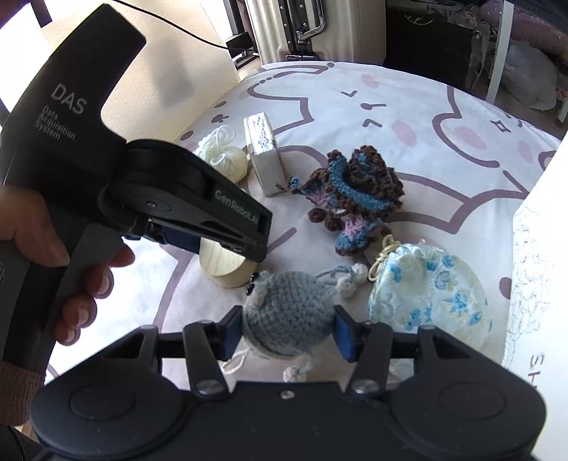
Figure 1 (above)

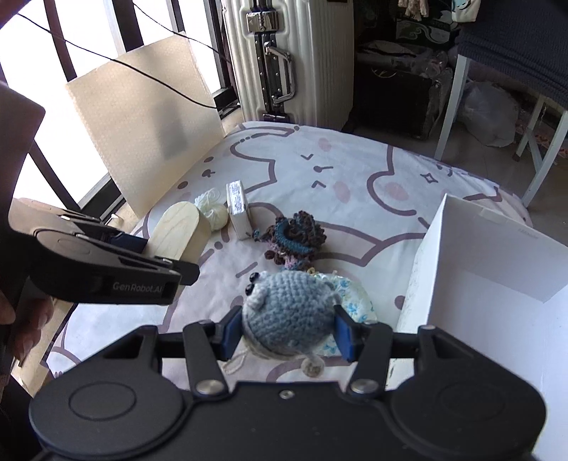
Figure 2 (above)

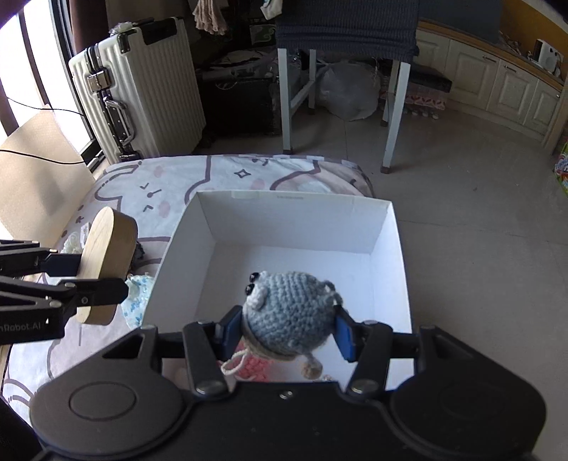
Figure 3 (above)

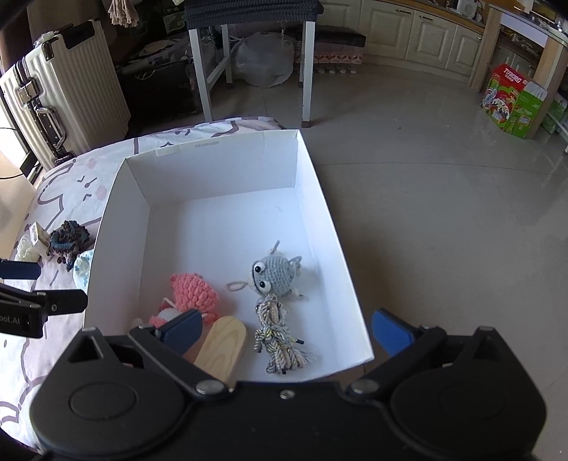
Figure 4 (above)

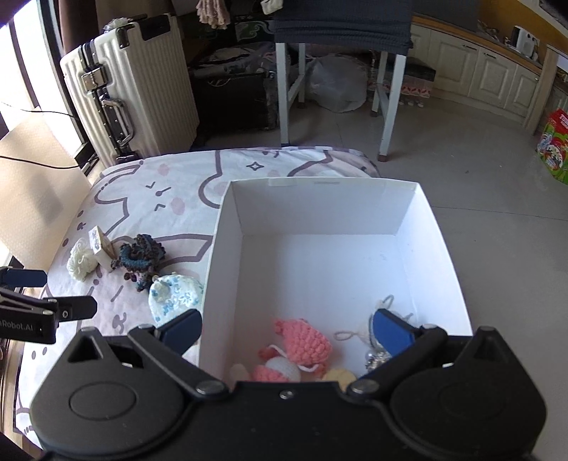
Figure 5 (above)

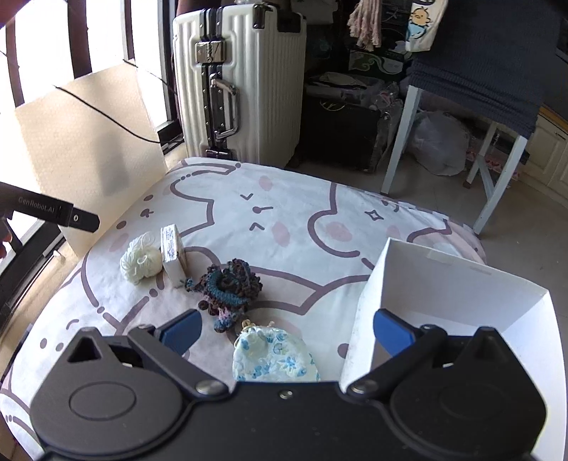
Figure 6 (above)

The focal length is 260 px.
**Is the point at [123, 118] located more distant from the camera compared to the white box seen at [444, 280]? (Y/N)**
Y.

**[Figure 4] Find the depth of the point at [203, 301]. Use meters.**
0.291 metres.

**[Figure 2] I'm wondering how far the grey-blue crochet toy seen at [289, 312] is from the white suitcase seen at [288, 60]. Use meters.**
0.546 metres.

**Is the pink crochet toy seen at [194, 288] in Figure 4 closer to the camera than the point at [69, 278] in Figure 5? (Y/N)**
Y.

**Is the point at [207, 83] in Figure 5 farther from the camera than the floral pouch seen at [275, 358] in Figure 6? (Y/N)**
Y.

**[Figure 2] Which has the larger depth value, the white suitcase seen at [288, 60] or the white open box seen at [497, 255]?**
The white suitcase.

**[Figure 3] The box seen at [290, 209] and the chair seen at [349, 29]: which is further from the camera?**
The chair.

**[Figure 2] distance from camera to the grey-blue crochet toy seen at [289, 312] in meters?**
0.114 metres.

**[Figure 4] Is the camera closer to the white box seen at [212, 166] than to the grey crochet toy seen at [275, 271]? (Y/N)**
N.

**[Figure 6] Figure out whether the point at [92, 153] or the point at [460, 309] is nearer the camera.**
The point at [460, 309].

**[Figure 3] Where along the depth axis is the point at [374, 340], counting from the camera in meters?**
0.079 metres.

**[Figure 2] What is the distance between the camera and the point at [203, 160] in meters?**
0.542 metres.

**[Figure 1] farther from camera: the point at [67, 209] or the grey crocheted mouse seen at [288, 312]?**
The grey crocheted mouse seen at [288, 312].

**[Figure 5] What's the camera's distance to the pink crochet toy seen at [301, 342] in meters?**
0.281 metres.

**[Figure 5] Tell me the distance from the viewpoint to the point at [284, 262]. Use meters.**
0.395 metres.

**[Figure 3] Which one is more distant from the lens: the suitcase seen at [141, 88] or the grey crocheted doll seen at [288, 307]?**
The suitcase.

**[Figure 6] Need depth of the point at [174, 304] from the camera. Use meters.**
0.325 metres.

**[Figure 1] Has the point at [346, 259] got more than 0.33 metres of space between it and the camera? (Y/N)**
N.

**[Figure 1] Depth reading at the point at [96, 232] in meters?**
0.095 metres.

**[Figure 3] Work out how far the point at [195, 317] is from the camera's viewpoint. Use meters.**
0.352 metres.

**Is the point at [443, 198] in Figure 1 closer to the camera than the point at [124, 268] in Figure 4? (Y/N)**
Y.

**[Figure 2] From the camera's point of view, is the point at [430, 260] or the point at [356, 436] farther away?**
The point at [430, 260].

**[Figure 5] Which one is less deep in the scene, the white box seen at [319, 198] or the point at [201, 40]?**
The white box seen at [319, 198].

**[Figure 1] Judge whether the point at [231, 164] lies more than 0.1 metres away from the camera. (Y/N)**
Y.

